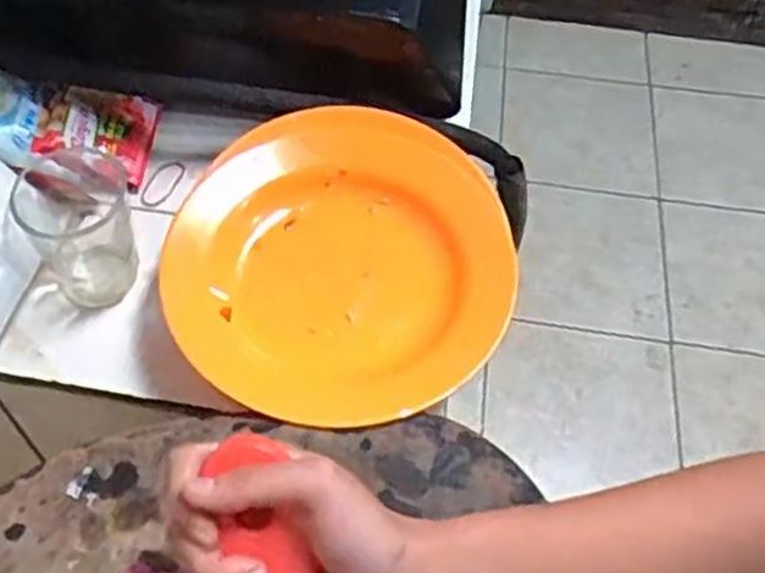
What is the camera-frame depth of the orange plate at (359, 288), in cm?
54.4
